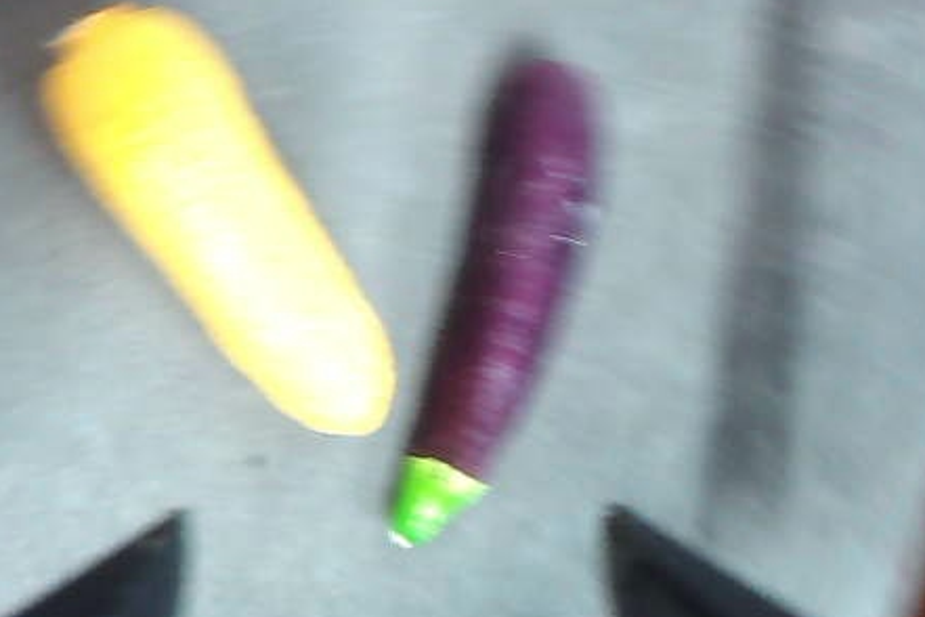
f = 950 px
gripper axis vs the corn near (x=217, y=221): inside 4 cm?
No.
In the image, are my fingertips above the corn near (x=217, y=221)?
No.
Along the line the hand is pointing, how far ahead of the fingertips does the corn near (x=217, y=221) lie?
134 mm.
